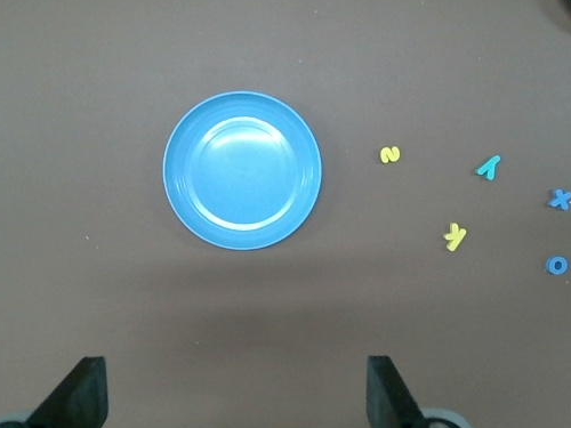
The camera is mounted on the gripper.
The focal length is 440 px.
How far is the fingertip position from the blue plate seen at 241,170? Approximately 16.4 in.
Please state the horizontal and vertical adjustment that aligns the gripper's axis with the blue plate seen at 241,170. 0.9 in to the left, then 2.5 in up.
